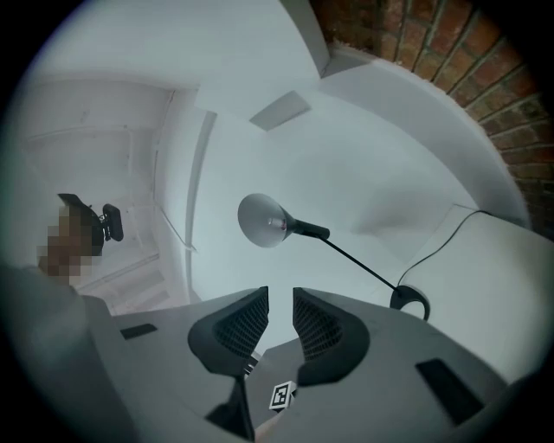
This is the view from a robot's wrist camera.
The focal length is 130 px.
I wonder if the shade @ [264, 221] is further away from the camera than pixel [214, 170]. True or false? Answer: False
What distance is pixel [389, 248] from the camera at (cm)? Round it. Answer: 42 cm
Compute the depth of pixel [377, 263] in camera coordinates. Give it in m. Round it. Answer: 0.45 m
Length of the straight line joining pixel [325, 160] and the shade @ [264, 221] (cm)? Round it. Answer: 34 cm
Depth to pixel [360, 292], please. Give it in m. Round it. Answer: 0.52 m
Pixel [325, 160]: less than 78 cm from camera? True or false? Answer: True
